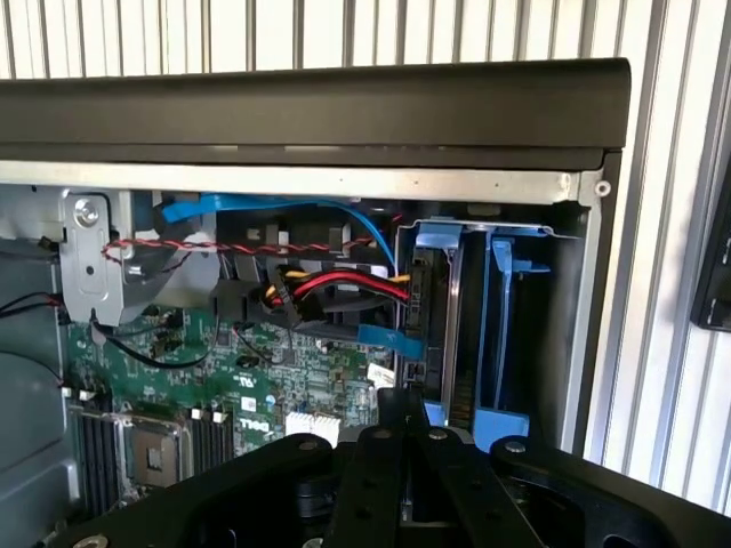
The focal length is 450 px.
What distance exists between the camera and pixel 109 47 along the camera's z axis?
0.376 metres

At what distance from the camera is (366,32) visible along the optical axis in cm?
32.4

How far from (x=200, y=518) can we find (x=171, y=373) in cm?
34.2

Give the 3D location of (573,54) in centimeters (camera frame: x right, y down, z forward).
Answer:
(13.6, -14.7, 29.0)

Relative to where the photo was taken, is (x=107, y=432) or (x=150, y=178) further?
(x=107, y=432)

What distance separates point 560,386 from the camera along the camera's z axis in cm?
19.1

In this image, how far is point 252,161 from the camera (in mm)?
176

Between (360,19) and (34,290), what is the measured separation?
13.43 inches

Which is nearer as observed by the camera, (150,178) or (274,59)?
(150,178)

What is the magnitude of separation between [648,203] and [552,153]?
0.626ft

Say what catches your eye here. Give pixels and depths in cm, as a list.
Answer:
- disk (451, 331): 18.6 cm

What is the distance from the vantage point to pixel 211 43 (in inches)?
14.03

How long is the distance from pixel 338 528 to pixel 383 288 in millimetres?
108

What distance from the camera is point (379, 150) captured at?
0.534 ft

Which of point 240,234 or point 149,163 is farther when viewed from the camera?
point 240,234

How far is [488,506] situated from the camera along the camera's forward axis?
7.7cm

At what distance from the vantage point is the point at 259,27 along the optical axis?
1.129 ft

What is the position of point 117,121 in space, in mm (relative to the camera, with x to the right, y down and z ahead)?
(-105, -67, 189)
